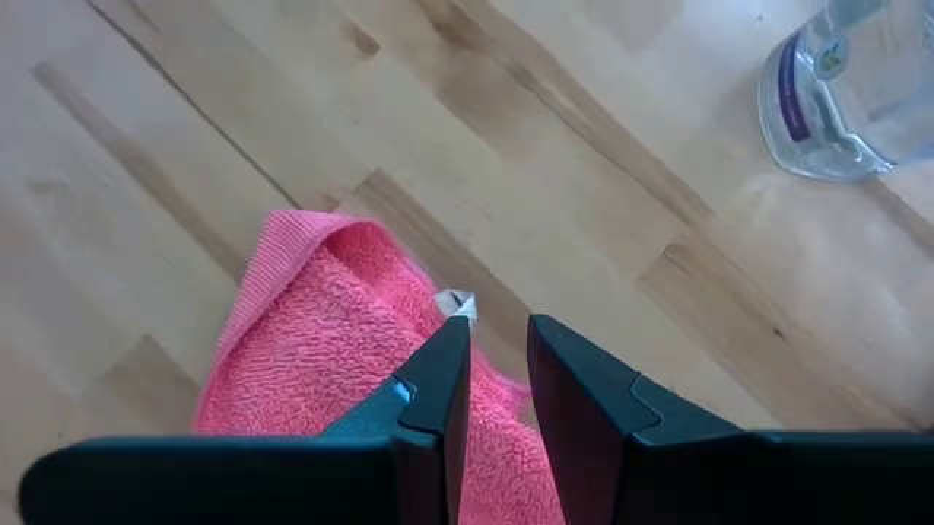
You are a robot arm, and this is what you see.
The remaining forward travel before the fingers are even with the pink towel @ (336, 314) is 79 millimeters.
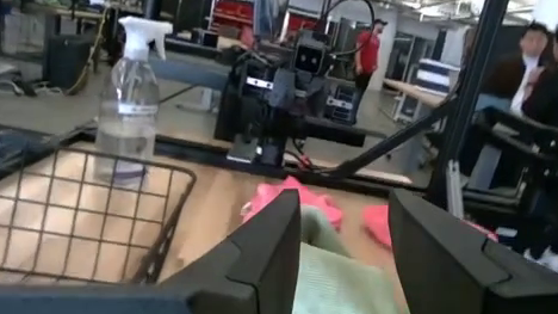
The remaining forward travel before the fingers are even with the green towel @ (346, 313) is 165 millimeters.
